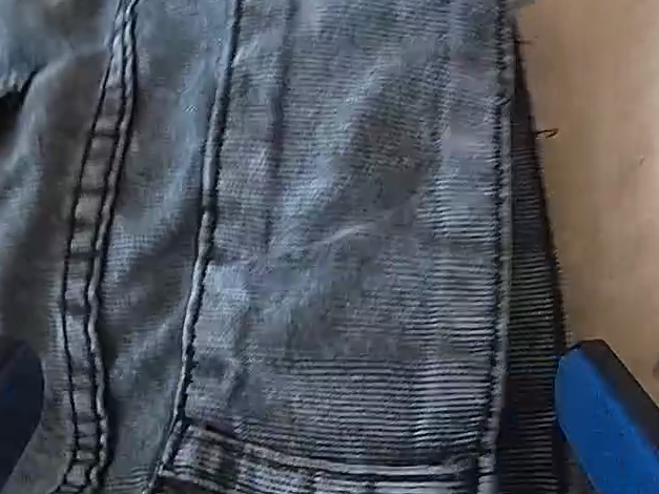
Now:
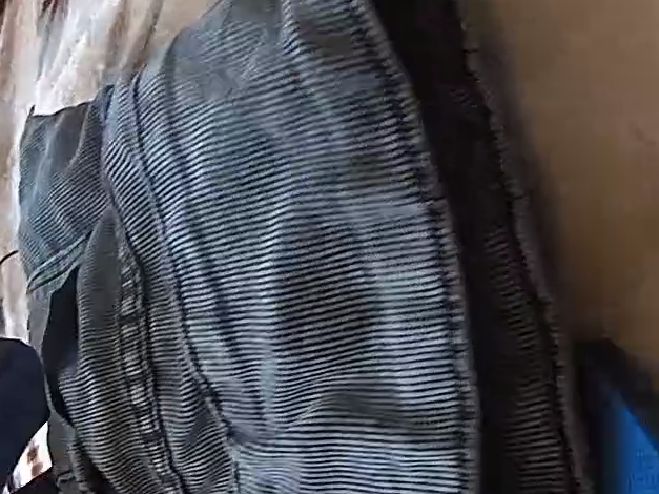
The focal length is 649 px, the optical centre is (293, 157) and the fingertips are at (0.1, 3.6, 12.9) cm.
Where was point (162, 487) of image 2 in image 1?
[59, 317]
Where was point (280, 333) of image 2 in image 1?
[344, 157]
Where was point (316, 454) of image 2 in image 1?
[338, 275]
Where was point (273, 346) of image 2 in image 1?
[331, 167]
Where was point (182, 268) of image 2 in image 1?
[237, 88]
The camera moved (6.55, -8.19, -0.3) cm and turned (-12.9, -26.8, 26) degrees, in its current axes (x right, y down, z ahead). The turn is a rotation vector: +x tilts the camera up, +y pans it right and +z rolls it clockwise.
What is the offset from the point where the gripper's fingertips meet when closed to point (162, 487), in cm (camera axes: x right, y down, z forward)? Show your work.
In image 1: (59, 317)
Lens distortion: too large to triangulate
Depth by eye ≈ 15.4 cm
Right of the camera ≈ -3.5 cm
Down from the camera ≈ 8.8 cm
Offset = (right, down, depth) − fingertips = (-3.5, 8.8, 15.4) − (0.1, 3.6, 12.9) = (-3.6, 5.2, 2.5) cm
If I closed now, would that point be between the fingertips? no
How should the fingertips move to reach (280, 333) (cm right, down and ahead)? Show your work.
In image 1: (344, 157)
Lens distortion: small
Corrected for the turn = (344, 157) rotated by (12.9, 26.8, -26) degrees = (640, -107)
Parallax in y = -107 − 333 = -440 px
Pixels from centre = -107 − 157 = -264 px
Depth = (focal length × move down − pixels from centre × move ahead) ÷ parallax = (649 × (-8.19) − (-264) × (-0.3)) ÷ (-440) = (-5315.31 − 79.2) ÷ (-440) = -5394.51 ÷ (-440) = 12.3 cm
Right of the camera = (x − centre x) × depth ÷ focal length = (280 − 293) × 12.3 ÷ 649 = -0.2 cm
Down from the camera = (y − centre y) × depth ÷ focal length = (333 − 157) × 12.3 ÷ 649 = 3.3 cm
Offset = (right, down, depth) − fingertips = (-0.2, 3.3, 12.3) − (0.1, 3.6, 12.9) = (-0.3, -0.3, -0.6) cm
If I closed now, would that point be between the fingertips? yes
